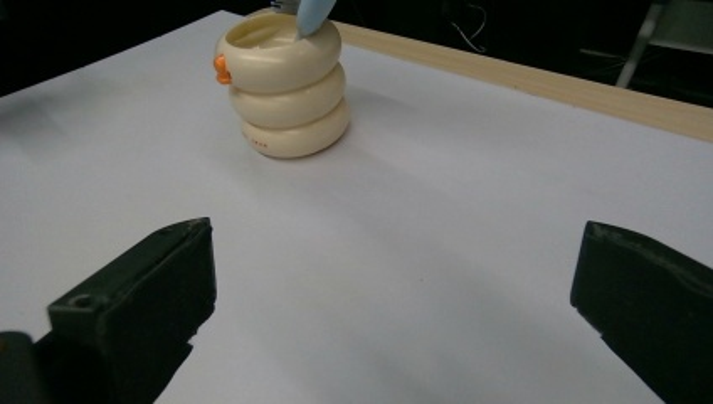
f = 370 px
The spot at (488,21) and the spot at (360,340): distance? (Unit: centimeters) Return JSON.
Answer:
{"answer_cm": 167.4}
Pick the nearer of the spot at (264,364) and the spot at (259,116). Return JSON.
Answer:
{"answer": "spot at (264,364)"}
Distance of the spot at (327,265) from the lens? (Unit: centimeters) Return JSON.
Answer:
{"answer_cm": 24.6}
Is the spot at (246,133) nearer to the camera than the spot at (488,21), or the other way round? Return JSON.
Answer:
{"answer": "spot at (246,133)"}
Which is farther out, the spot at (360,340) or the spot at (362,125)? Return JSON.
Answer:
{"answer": "spot at (362,125)"}
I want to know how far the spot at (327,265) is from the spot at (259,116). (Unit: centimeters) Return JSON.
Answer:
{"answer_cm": 13.5}
